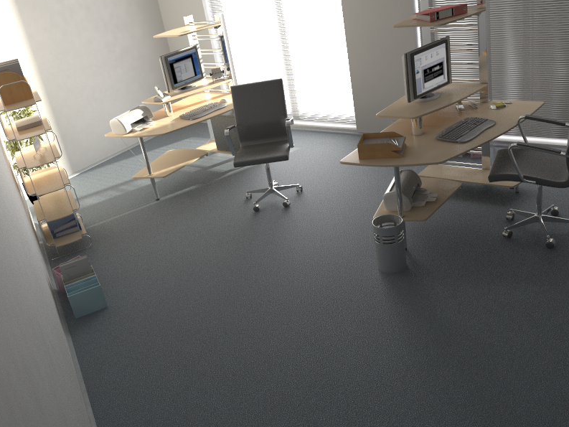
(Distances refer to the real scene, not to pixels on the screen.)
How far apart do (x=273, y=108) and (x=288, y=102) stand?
1942 millimetres

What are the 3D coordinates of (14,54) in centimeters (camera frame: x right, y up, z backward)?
(-292, 172, -682)

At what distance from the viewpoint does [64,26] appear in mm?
7228

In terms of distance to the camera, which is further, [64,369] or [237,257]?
[237,257]

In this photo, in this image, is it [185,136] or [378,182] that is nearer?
[378,182]

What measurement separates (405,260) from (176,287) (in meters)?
1.72

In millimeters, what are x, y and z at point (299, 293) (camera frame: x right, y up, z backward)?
(105, -562, -4484)

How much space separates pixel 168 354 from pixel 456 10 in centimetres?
325

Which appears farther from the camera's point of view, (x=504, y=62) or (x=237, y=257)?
(x=504, y=62)

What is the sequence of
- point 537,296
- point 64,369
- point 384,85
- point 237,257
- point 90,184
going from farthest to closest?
1. point 90,184
2. point 384,85
3. point 237,257
4. point 537,296
5. point 64,369

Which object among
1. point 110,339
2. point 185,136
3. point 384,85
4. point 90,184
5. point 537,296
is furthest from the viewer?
point 185,136

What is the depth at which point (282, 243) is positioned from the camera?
5.19m

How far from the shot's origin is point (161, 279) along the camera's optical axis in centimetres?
498

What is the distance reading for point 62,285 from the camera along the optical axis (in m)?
5.01

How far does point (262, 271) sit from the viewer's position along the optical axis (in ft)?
15.9

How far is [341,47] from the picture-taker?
6.93 m

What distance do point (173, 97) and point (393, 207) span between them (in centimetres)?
287

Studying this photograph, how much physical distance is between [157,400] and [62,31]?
507 centimetres

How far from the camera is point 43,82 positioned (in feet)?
23.4

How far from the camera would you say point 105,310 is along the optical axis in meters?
4.70

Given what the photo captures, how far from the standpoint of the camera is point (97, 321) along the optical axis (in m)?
4.57

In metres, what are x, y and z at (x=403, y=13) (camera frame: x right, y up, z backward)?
(1.16, 1.95, -6.25)

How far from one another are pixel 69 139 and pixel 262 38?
258 centimetres
